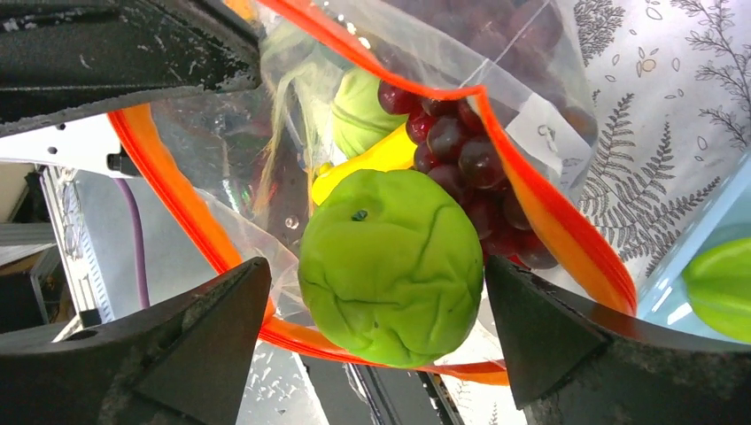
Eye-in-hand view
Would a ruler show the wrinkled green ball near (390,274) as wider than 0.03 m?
Yes
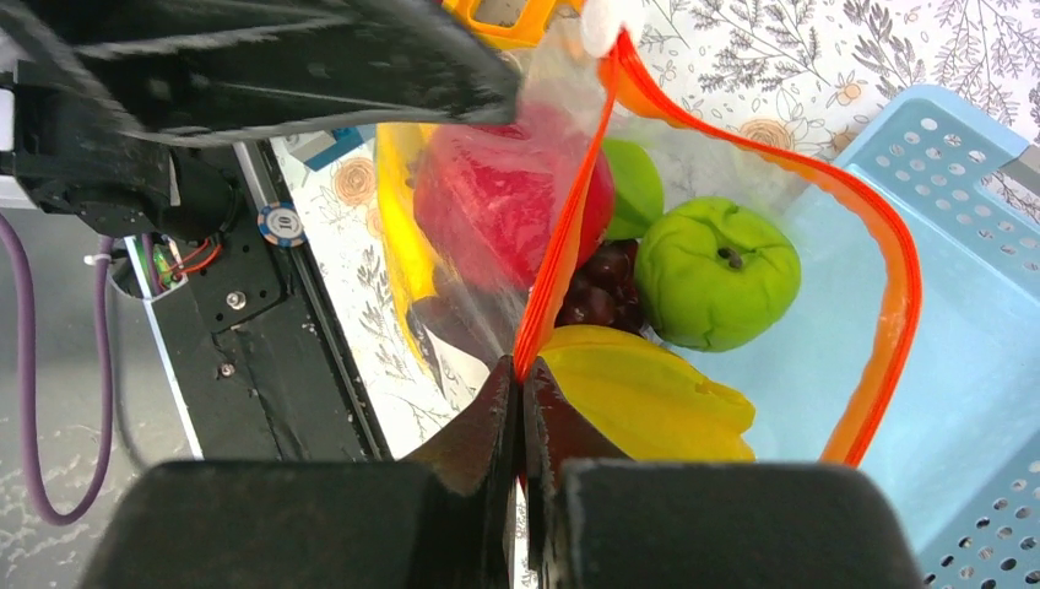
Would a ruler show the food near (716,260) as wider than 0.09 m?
No
